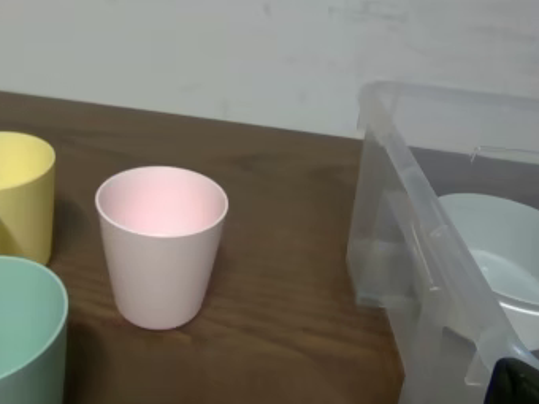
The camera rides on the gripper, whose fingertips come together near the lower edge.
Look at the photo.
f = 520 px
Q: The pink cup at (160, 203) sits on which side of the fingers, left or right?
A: Left!
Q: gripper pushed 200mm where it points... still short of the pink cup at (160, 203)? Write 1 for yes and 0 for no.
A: 1
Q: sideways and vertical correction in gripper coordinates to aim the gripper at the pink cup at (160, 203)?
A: 46mm left and 76mm down
